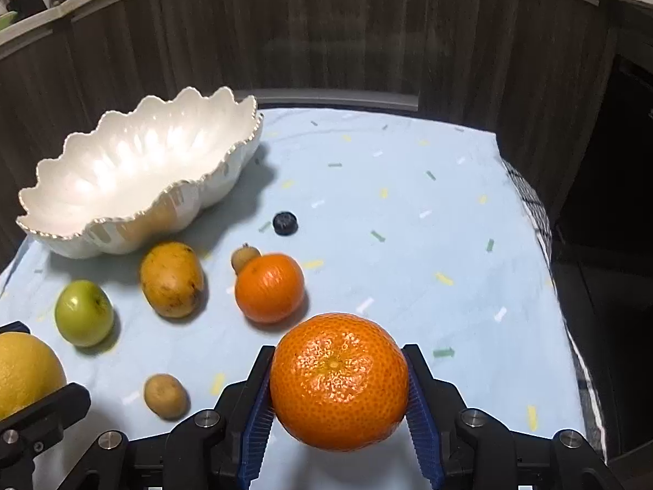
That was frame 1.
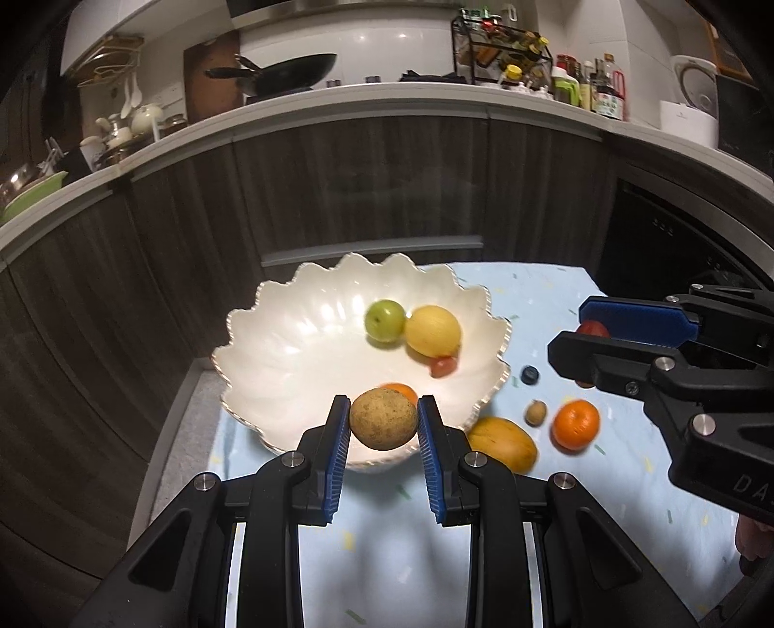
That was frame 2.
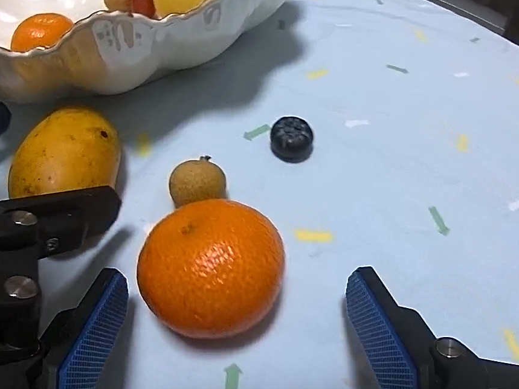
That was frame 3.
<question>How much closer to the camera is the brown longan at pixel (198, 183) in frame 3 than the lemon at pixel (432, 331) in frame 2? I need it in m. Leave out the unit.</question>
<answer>0.149</answer>
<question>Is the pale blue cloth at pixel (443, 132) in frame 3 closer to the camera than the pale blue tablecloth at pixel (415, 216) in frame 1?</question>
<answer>yes</answer>
